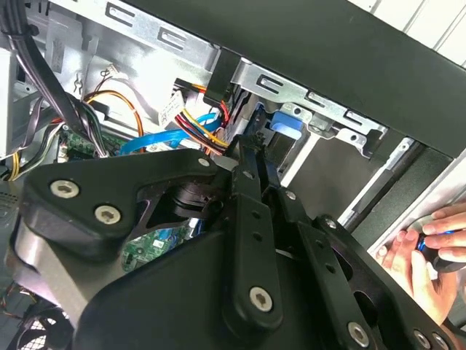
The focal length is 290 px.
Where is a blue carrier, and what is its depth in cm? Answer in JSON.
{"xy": [287, 120], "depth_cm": 15.0}
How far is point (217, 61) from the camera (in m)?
0.13
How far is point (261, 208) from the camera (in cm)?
9.7
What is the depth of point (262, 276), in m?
0.07
